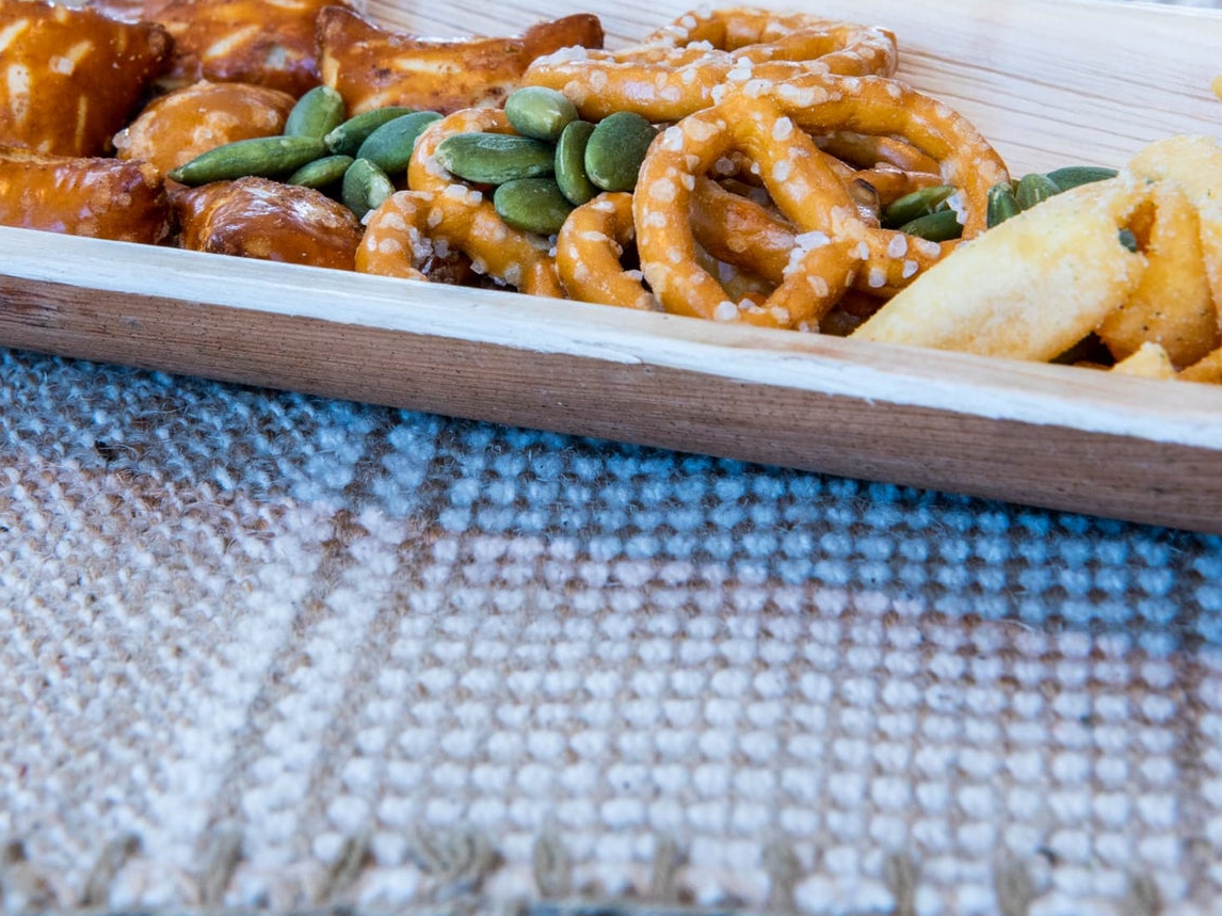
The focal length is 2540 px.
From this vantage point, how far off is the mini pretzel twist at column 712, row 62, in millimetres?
274 mm
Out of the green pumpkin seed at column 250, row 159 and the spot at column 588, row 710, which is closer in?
the spot at column 588, row 710
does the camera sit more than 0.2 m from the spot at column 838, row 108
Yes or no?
yes
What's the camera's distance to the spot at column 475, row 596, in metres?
0.250 m
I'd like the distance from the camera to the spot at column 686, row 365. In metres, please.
0.232 m
